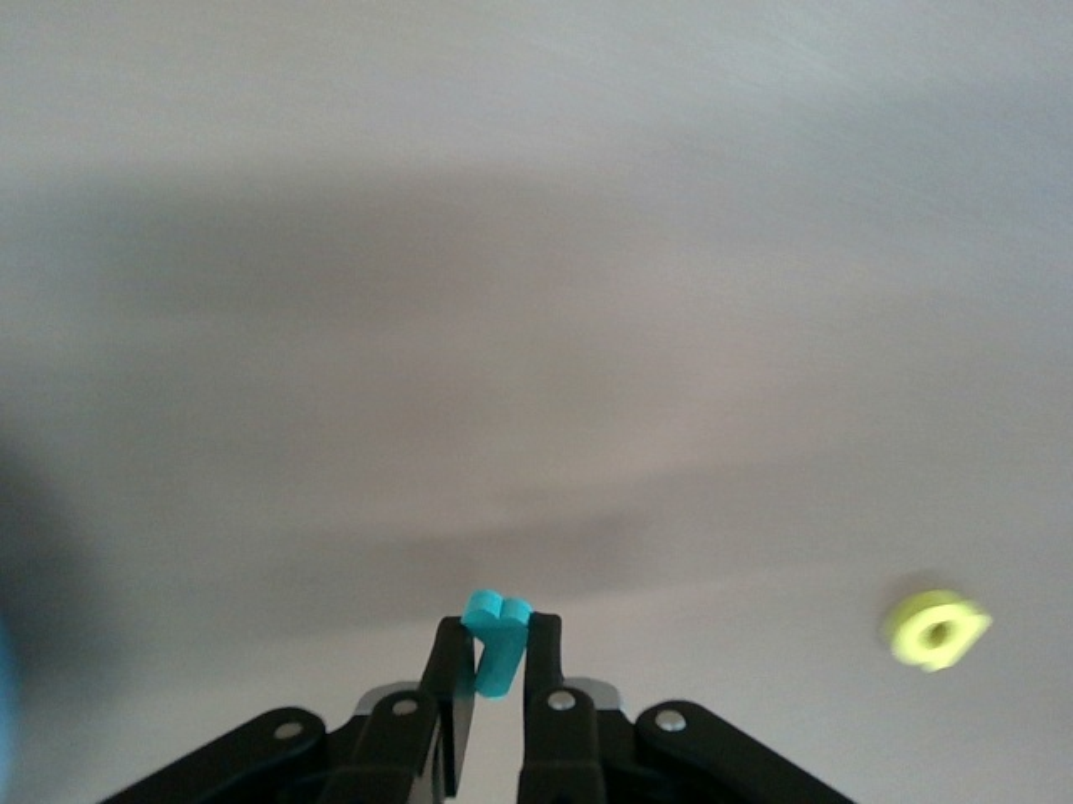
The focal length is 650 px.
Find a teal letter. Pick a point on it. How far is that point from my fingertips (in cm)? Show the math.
Where the fingertips would meet: at (500, 654), depth ≈ 16.4 cm
Teal letter: at (495, 639), depth ≈ 15.5 cm
Forward = object depth − fingertip depth = 15.5 − 16.4 = -0.9 cm
Right of the fingertips ≈ -0.1 cm
Down from the fingertips ≈ -0.7 cm
Straight-line distance = √(forward² + right² + down²) = √((-0.9)² + (-0.1)² + (-0.7)²) = 1.1 cm
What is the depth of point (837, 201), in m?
0.16
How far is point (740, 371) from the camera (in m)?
0.18
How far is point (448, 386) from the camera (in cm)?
17.1
